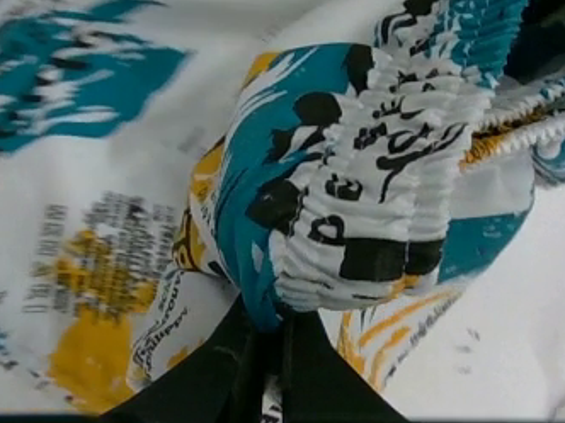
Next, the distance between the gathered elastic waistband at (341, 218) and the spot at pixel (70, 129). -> About 197 mm, straight-line.
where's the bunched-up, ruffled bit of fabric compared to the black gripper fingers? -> the ruffled fabric is right above the tips of the black gripper fingers.
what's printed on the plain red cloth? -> the cloth isn't plain red, it's white with teal, yellow and black prints.
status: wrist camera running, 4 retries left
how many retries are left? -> 4 retries
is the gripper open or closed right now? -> it looks closed, with its fingers together at the fabric.
